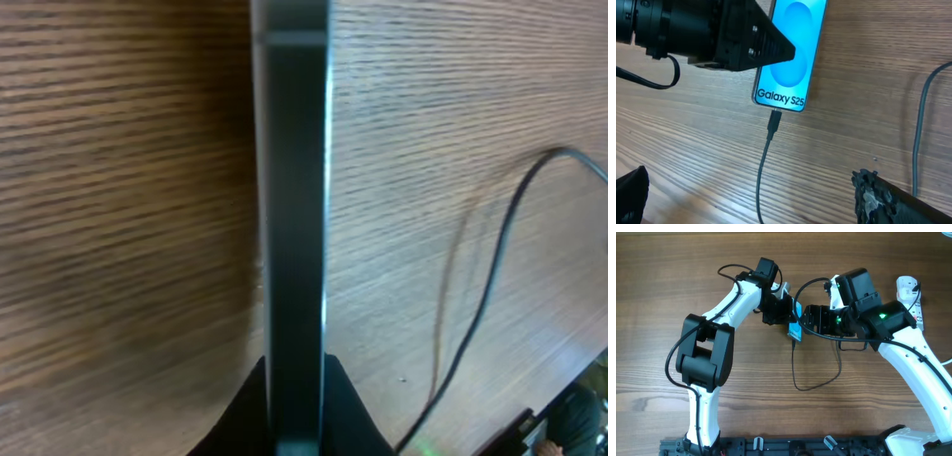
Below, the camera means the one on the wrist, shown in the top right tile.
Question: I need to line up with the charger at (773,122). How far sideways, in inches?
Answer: Something like 1.0 in to the right.

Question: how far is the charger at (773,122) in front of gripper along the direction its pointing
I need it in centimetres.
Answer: About 18.2 cm, forward only.

